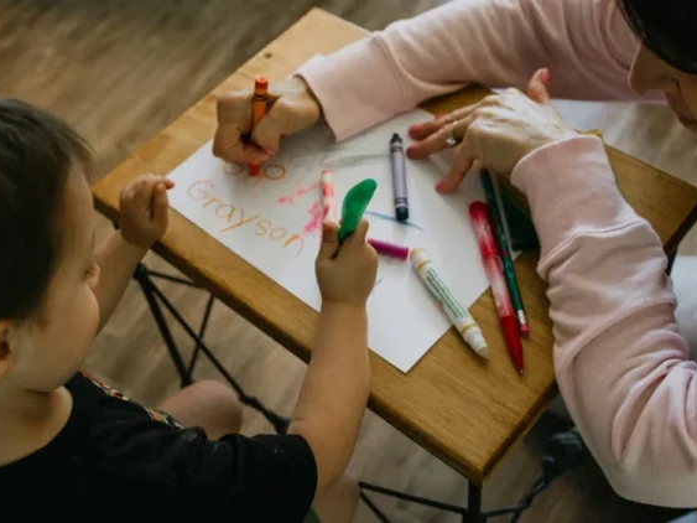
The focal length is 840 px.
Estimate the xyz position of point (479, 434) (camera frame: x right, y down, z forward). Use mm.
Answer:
(107, 141, 694)

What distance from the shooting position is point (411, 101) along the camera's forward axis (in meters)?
0.93

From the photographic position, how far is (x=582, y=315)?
28.1 inches

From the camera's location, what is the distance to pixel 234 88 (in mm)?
971

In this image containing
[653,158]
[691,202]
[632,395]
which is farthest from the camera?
[653,158]

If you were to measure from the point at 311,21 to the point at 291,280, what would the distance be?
1.34 feet

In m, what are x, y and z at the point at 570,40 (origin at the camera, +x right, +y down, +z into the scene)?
(0.25, -0.25, 0.95)

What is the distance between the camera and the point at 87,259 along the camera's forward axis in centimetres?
62

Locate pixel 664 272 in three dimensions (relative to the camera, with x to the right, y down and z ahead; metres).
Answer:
(0.27, 0.01, 0.73)

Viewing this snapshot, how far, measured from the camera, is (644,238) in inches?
28.7

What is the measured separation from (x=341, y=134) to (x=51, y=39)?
147 cm

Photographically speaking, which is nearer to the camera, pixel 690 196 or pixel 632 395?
pixel 632 395

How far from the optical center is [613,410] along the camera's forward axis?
684 millimetres

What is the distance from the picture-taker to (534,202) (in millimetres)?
781

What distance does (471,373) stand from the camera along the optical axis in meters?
0.73

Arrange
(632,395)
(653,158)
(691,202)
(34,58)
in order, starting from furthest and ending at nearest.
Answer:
1. (34,58)
2. (653,158)
3. (691,202)
4. (632,395)

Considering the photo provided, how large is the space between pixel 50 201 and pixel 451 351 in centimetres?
36

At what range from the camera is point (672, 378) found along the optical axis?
67 cm

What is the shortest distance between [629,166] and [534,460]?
656 mm

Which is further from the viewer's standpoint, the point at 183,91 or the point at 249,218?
the point at 183,91

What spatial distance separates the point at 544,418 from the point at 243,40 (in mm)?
1164

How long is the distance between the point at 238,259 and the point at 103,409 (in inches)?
7.7
